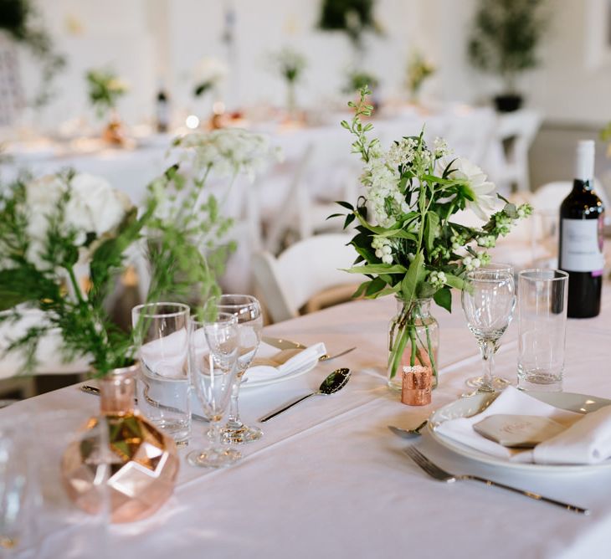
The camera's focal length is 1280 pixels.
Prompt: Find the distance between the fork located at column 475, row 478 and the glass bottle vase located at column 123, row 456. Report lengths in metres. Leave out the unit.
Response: 0.37

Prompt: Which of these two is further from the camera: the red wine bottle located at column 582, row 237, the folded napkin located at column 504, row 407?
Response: red wine bottle

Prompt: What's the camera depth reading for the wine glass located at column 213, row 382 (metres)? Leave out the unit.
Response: 1.40

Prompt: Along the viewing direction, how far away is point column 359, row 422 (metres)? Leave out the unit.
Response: 1.53

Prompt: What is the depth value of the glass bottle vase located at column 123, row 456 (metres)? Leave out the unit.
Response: 1.30

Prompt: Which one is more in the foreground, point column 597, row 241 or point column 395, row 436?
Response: point column 395, row 436

